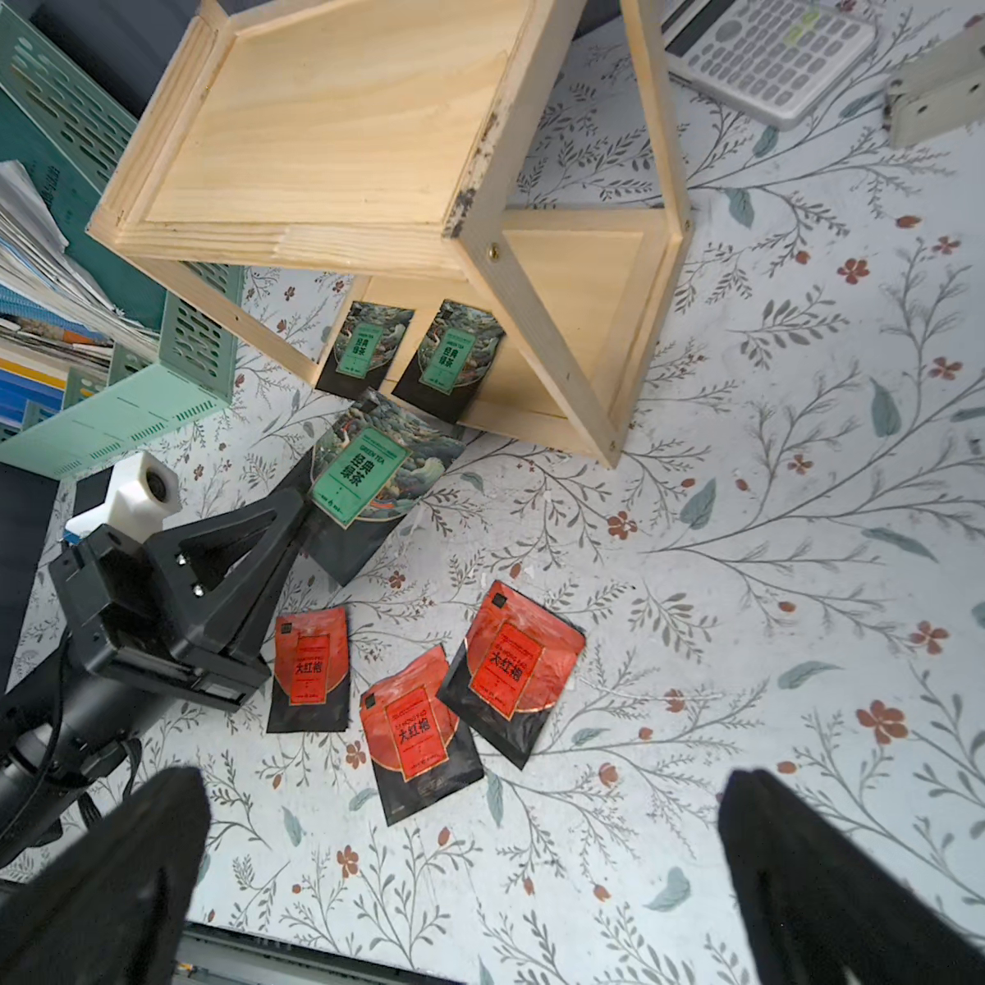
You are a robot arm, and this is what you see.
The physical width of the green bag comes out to 0.086 metres.
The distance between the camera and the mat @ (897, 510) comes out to 0.301 metres.
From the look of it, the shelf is 0.289 metres from the camera.
